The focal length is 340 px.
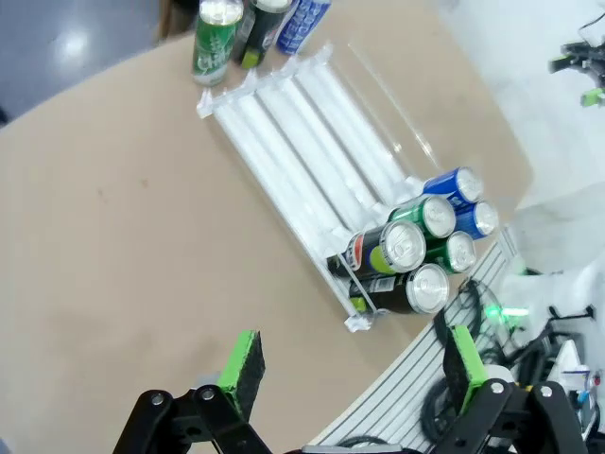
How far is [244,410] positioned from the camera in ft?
0.36

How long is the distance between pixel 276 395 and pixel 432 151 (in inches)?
19.45

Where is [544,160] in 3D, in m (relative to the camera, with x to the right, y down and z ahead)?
(1.300, -0.379, 1.490)

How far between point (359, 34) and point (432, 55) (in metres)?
0.20

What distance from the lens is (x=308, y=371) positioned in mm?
433

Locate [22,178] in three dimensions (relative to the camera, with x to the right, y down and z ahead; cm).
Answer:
(-35.6, -6.7, 32.8)

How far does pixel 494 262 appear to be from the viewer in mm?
820

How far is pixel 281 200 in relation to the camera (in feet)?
1.49

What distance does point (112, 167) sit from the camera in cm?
38.1

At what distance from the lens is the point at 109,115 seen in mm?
388

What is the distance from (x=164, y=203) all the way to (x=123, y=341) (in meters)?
0.18

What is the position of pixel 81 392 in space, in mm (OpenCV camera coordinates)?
(-261, 191, 316)

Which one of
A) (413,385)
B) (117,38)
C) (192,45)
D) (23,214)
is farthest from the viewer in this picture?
(117,38)

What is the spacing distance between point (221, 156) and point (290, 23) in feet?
0.76

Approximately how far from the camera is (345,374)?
453 millimetres

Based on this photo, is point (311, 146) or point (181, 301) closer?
point (181, 301)

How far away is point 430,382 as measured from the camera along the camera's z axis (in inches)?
27.02

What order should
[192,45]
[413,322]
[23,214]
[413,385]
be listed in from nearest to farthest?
[23,214]
[192,45]
[413,322]
[413,385]

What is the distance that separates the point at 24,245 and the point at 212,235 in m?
0.25

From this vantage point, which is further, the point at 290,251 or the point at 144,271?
the point at 290,251

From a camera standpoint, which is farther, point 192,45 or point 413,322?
point 413,322

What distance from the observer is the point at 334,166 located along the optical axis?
49.6 cm

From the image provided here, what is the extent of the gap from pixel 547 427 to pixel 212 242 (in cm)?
39.6
